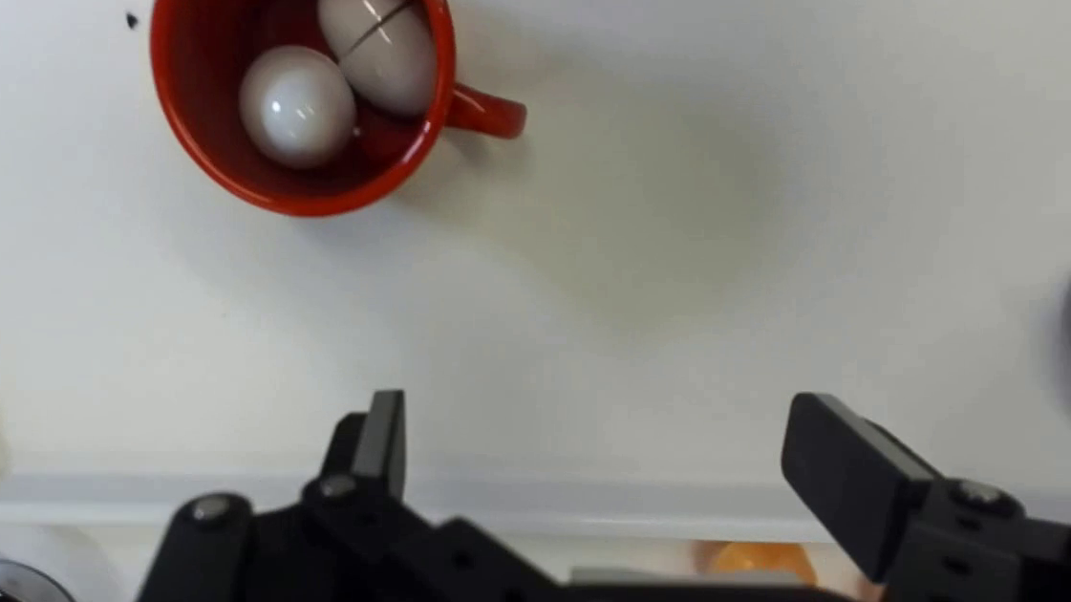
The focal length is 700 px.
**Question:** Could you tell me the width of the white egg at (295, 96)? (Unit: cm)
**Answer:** I'd say 3.8 cm.

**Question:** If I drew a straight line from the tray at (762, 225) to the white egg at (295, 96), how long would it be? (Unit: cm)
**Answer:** Close to 18.6 cm.

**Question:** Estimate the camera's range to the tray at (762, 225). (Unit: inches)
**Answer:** The tray at (762, 225) sits about 11.1 in away.

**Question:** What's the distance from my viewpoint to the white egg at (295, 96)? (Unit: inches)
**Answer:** I'd say 9.2 in.

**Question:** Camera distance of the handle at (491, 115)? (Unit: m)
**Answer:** That's 0.224 m.

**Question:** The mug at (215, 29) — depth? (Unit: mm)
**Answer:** Estimated at 232 mm.

